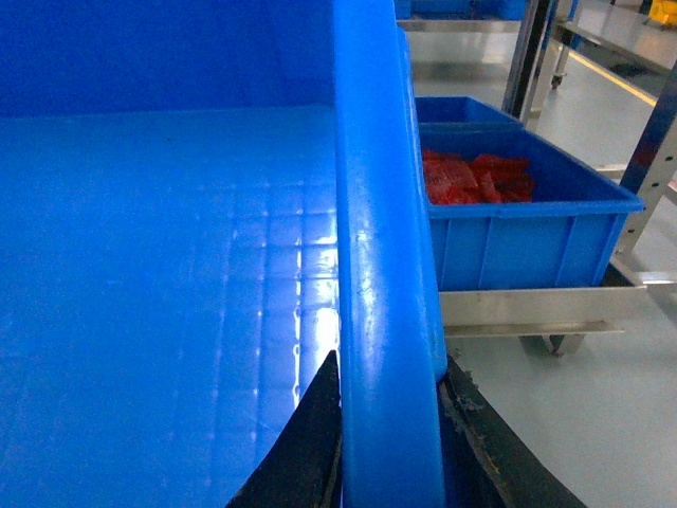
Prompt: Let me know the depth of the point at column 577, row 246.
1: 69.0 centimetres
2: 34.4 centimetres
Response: 1: 69.0 centimetres

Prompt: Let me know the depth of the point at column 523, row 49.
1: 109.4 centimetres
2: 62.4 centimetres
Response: 1: 109.4 centimetres

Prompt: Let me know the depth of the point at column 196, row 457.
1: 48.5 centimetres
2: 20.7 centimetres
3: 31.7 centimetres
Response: 2: 20.7 centimetres

